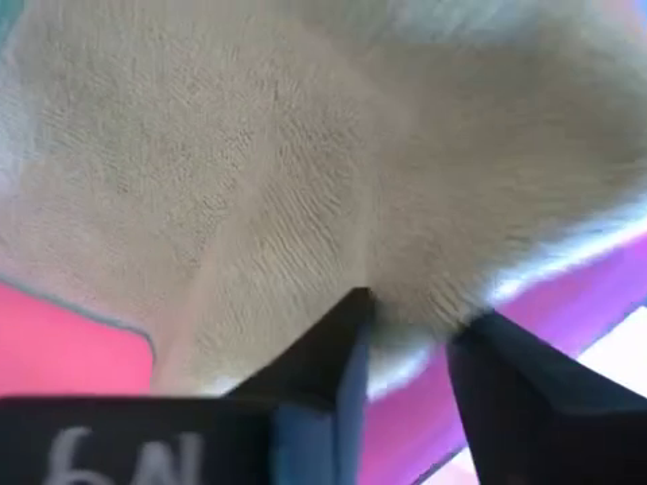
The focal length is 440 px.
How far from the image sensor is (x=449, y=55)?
0.11 metres

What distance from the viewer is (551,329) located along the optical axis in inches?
6.11

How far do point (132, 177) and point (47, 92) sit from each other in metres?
0.04

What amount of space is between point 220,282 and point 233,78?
6.2 centimetres

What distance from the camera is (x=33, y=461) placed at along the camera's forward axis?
1.48 inches

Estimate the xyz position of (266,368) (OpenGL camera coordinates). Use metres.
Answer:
(-0.009, -0.020, -0.069)

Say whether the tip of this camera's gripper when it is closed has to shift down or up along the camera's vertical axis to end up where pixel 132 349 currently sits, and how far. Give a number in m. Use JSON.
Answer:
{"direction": "down", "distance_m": 0.021}

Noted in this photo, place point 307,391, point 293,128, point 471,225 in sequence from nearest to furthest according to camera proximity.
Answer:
point 307,391 < point 471,225 < point 293,128

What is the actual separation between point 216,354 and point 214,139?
0.07m

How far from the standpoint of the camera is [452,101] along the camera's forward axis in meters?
0.11

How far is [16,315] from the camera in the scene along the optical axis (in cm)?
16.9

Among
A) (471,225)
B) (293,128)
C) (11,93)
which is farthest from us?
(11,93)

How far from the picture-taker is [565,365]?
66mm

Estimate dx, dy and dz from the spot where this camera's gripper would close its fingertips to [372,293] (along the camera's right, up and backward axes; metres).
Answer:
(-0.008, 0.006, -0.001)

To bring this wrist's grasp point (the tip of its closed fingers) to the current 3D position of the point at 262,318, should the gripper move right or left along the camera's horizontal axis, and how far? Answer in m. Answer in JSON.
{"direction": "left", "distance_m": 0.039}

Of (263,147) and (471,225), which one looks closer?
(471,225)

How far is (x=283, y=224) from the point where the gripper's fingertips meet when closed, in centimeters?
4.7

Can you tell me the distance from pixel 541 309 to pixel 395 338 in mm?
81

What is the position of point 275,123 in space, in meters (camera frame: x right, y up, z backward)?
(-0.014, 0.035, -0.129)

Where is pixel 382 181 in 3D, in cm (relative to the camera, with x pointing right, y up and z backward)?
(1.6, 1.7, -11.9)

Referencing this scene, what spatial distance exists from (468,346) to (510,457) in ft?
0.07

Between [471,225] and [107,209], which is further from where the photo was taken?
[107,209]

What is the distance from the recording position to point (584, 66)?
0.10 m

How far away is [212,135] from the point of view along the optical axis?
136 mm

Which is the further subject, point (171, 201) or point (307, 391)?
point (171, 201)

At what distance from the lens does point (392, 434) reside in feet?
0.59
